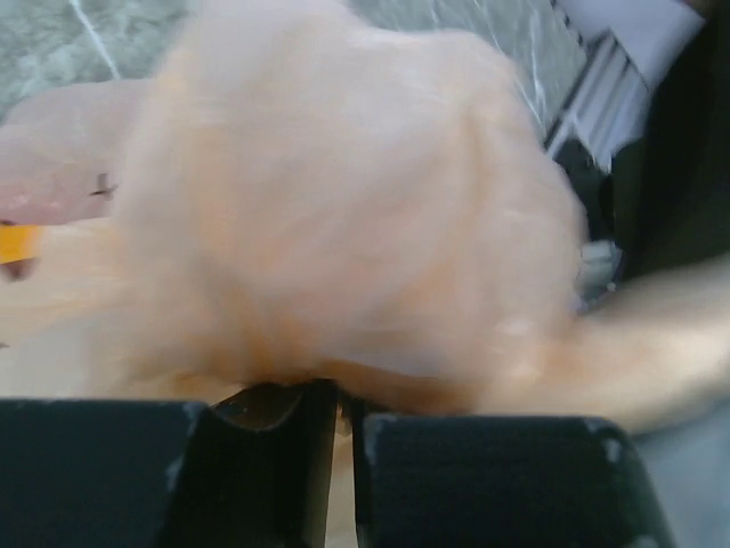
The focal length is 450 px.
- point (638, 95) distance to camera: 57.3 cm
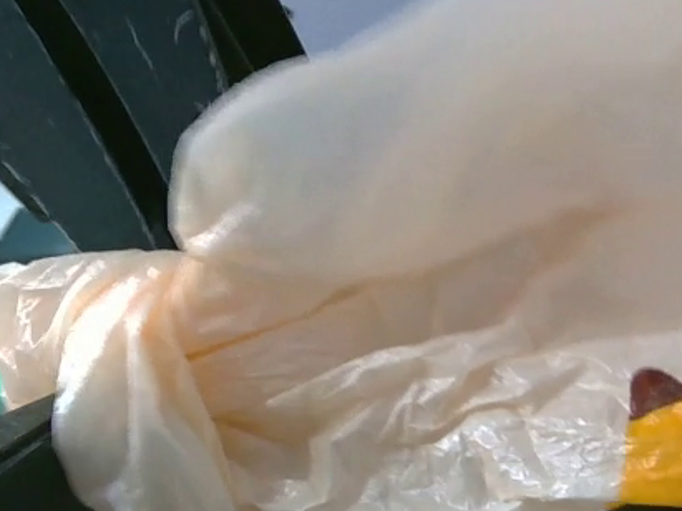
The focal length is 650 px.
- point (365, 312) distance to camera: 9.9 cm
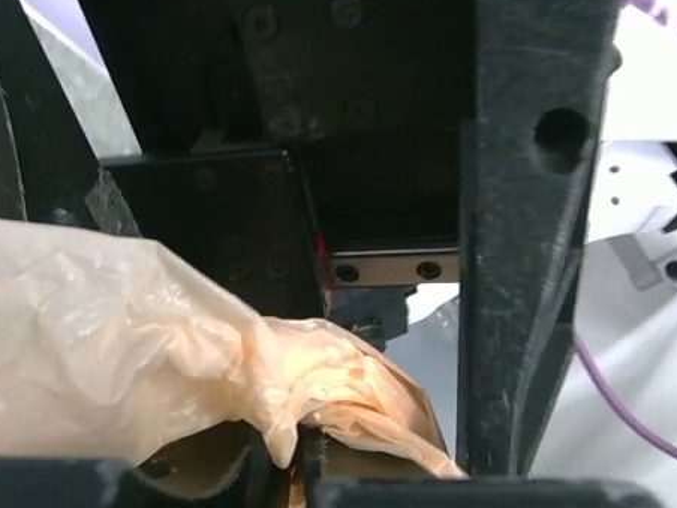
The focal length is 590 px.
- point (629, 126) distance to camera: 28.7 cm
